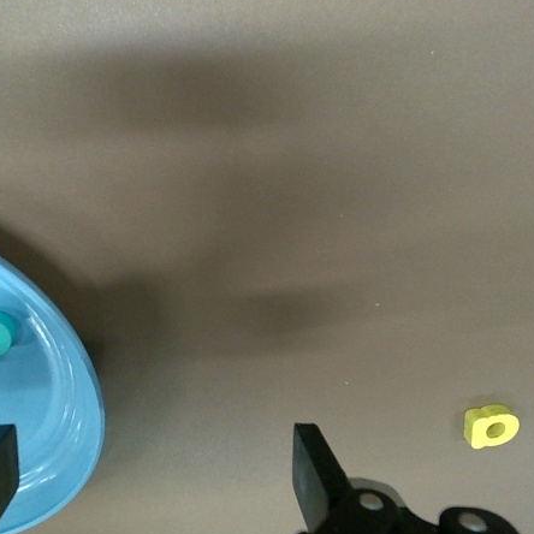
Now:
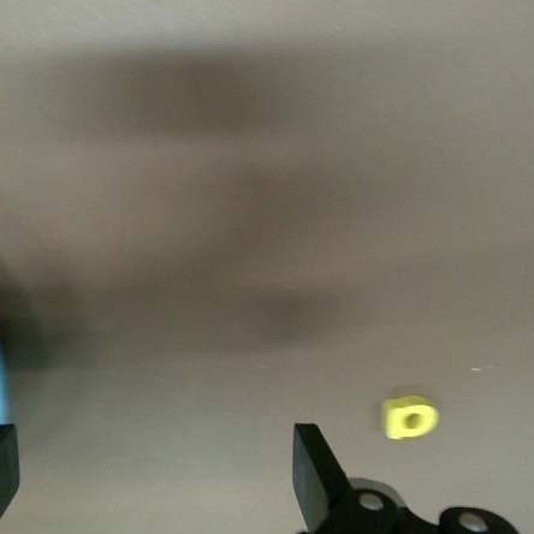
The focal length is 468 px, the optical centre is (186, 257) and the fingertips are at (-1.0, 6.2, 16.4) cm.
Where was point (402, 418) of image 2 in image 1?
[486, 427]
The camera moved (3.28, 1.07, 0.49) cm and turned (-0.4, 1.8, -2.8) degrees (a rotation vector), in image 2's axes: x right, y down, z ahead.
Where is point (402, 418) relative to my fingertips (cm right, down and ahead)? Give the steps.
Match in image 1: (486, 427)
Lens distortion: small
With the camera's turn undone = (486, 427) rotated by (0.4, -1.8, 2.8) degrees = (457, 434)
Disparity in x = 457 - 402 = 55 px
Pixels from centre = 457 - 186 = 271 px
Depth = (focal length × move right - pixels from centre × move ahead) / disparity = (468 × 3.28 - 271 × 0.49) / 55 = (1535.04 - 132.79) / 55 = 1402.25 / 55 = 25.5 cm
Right of the camera ≈ 12.0 cm
Down from the camera ≈ 8.9 cm
Offset = (right, down, depth) - fingertips = (12.0, 8.9, 25.5) - (-1.0, 6.2, 16.4) = (13.0, 2.7, 9.1) cm
Between the fingers? no
